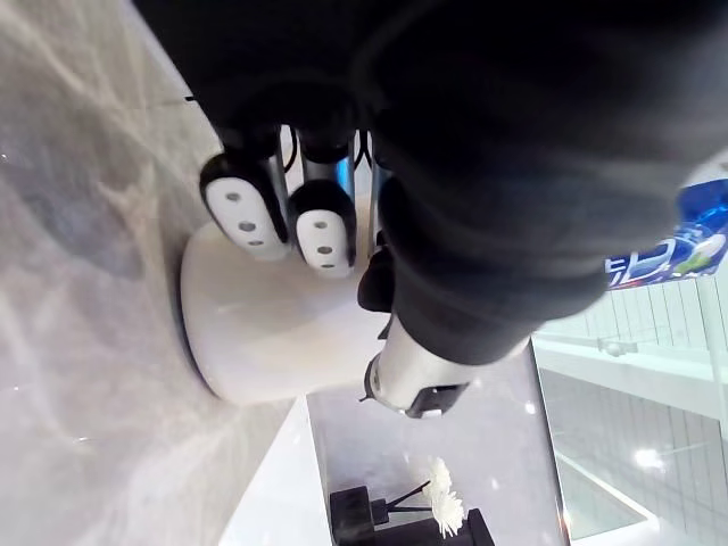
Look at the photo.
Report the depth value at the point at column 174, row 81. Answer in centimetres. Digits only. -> 13.5
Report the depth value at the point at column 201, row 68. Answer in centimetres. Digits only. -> 6.6
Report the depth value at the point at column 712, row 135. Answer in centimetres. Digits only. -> 5.0
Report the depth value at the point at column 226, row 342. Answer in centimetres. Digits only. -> 16.3
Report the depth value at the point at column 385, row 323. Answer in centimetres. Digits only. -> 17.3
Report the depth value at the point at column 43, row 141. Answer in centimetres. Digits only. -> 9.5
